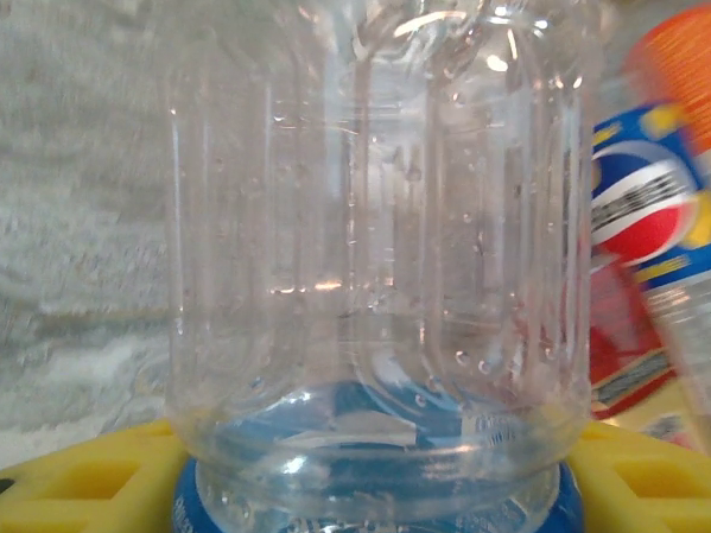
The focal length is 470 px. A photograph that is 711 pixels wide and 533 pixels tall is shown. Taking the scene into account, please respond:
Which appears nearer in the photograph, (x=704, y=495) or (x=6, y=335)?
(x=704, y=495)

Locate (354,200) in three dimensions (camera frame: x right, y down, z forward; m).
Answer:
(0.000, -0.035, 0.242)

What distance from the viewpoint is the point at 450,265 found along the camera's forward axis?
24.1 centimetres

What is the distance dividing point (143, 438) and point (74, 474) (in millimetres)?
10

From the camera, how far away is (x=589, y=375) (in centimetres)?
15.7

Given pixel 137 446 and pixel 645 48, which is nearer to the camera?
pixel 137 446

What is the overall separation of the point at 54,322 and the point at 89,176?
0.07 meters

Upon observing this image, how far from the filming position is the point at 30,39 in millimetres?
244

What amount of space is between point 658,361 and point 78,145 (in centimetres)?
27.1

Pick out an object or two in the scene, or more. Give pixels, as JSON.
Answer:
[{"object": "clear plastic bottle", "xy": [375, 214]}]

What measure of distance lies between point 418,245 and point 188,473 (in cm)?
18.3

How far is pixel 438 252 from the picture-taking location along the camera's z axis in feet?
0.79

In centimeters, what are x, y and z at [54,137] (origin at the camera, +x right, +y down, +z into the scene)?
(-14.9, -6.4, 23.1)

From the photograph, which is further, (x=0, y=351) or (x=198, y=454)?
(x=0, y=351)

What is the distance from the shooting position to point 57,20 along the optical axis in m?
0.25

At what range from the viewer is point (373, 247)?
240 mm

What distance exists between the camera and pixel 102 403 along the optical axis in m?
0.20

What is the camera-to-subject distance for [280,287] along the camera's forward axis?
0.24 metres
